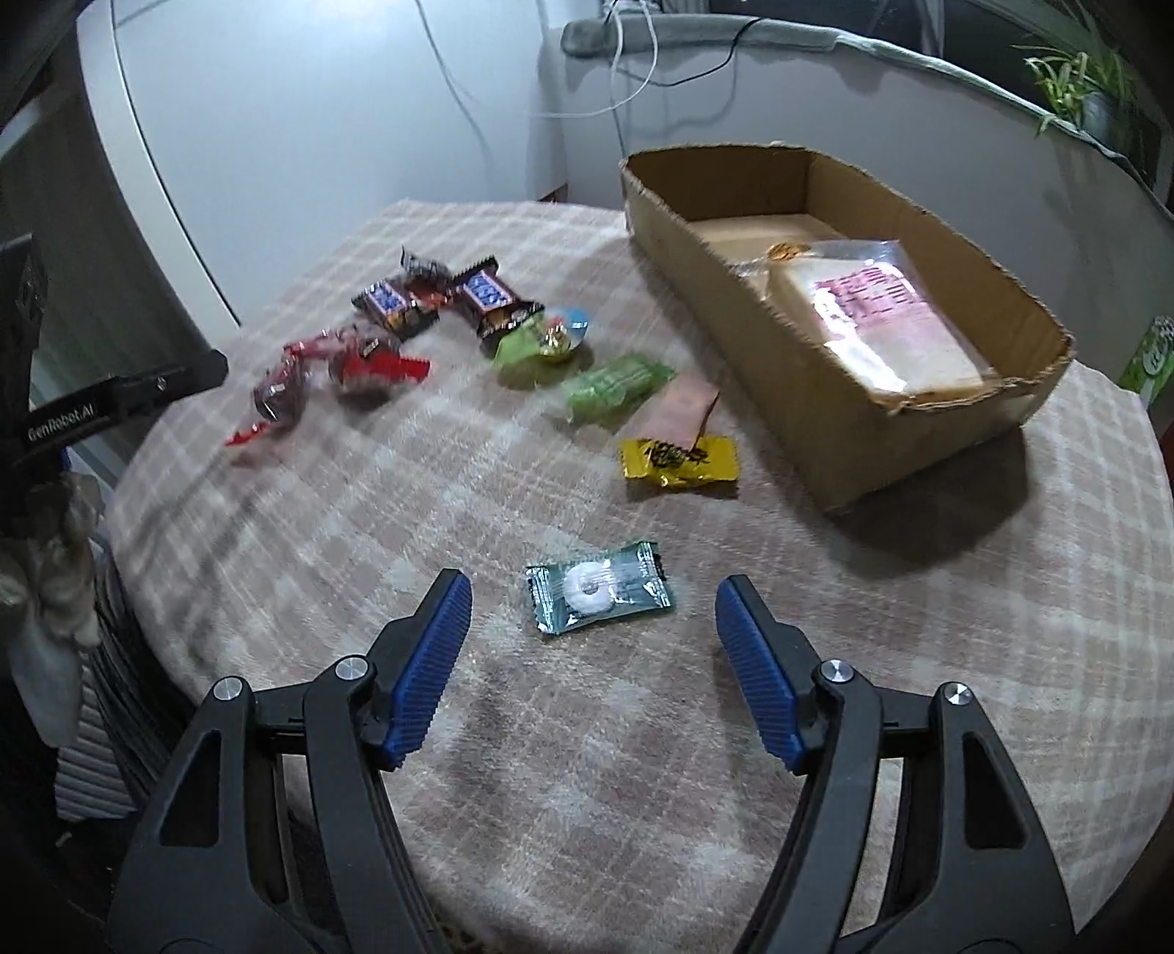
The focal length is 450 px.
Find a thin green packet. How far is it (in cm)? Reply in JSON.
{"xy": [613, 584], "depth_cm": 14.7}
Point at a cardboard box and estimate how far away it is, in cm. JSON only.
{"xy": [850, 445], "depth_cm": 12.7}
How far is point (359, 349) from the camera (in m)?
0.20
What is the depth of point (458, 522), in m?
0.17
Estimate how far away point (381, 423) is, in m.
0.21
